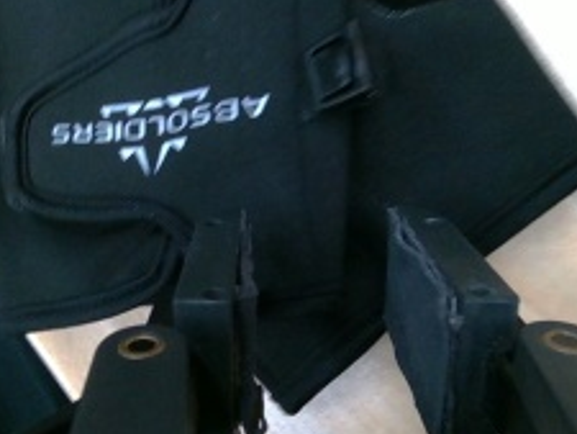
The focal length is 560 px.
Can you tell how far the glove at (242, 98) is from the camera, in centimeters? Use a full sentence.

The z-distance from the camera to the glove at (242, 98) is 12.4 cm.

Any idea how far the point at (332, 111) is from the glove at (242, 98), in centimeters? Use a full sentence.

The 3D distance between the point at (332, 111) and the glove at (242, 98) comes to 2.5 cm.

Distance, the point at (214, 214) to the point at (511, 173), in centimeters? Use a full sentence.

The actual distance between the point at (214, 214) and the point at (511, 173) is close to 6.6 cm.

Between the point at (406, 389) and the point at (214, 214), which is further from where the shot was taken? Use a full sentence.

Comparing how far the point at (214, 214) and the point at (406, 389) are from the camera, the farther is the point at (406, 389).

Which one is less deep in the scene, the point at (452, 142) or the point at (326, 106)? Use a full sentence.

Between the point at (452, 142) and the point at (326, 106), the one that comes first in depth is the point at (326, 106).

